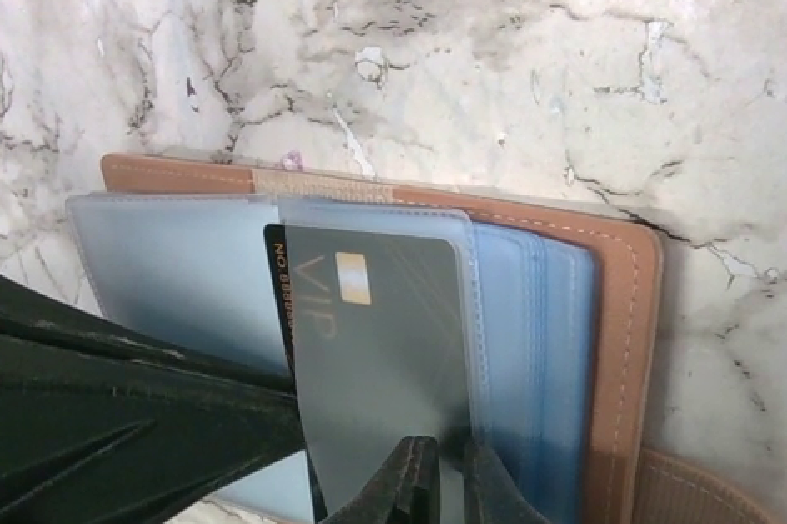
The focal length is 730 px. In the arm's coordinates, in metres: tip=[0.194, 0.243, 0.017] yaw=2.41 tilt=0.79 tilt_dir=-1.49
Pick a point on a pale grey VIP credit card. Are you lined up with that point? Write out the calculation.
Pale grey VIP credit card: at (365, 284)
Going straight down, the gripper lands at: (482, 434)
Offset right in the image ≈ -0.027 m
Offset up in the image ≈ 0.031 m
Image right, in the arm's axes = (cos(yaw), sin(yaw)) = (cos(2.41), sin(2.41)) = (-0.744, 0.668)
Image up, in the arm's axes = (-sin(yaw), cos(yaw)) = (-0.668, -0.744)
Move = offset right · image right + offset up · image up = -0.027 · (-0.744, 0.668) + 0.031 · (-0.668, -0.744) = (-0.001, -0.041) m
New position = tip + move = (0.194, 0.243) + (-0.001, -0.041) = (0.193, 0.202) m
Distance to move = √((-0.001)² + (-0.041)²) = 0.041 m
Lined up (within 0.02 m)? 0.041 ≥ 0.02, so no
